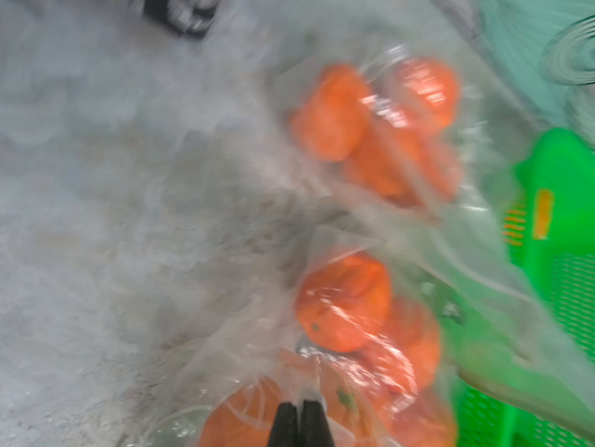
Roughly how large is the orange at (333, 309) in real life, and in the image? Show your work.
Real span ≈ 7.3 cm
Opposite edges: (303, 326), (390, 280)
Span in pixels = √((390 - 303)² + (326 - 280)²) = 98 px
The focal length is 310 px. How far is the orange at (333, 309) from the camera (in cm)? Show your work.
Depth = focal length × real span / span in pixels = 310 × 7.3 / 98 = 23.1 cm
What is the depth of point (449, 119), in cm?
27.2
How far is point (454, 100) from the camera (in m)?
0.27
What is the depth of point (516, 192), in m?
0.29
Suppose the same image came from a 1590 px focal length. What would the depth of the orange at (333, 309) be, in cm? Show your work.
Depth = focal length × real span / span in pixels = 1590 × 7.3 / 98 = 118.4 cm
